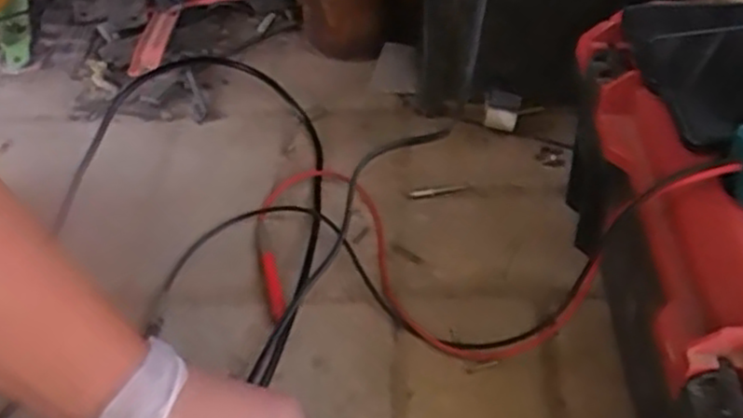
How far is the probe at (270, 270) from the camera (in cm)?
53.6
